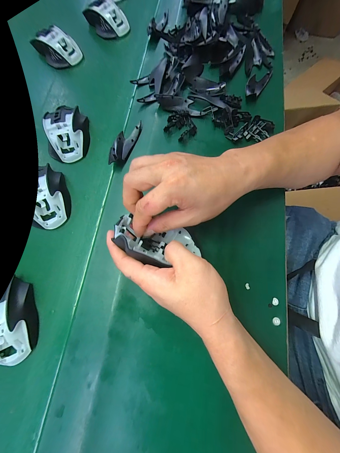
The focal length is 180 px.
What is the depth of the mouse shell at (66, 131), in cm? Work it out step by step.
Opposite edges: (66, 106), (66, 163)
Real size: about 10.4 cm
Apparent size = 163 - 106 = 57 px
Depth = focal length * real size / apparent size = 180 * 10.4 / 57 = 32.8 cm
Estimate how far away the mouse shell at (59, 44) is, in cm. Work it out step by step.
Opposite edges: (41, 29), (73, 66)
Real size: about 10.3 cm
Apparent size = sqrt((73 - 41)^2 + (66 - 29)^2) = 49 px
Depth = focal length * real size / apparent size = 180 * 10.3 / 49 = 37.8 cm
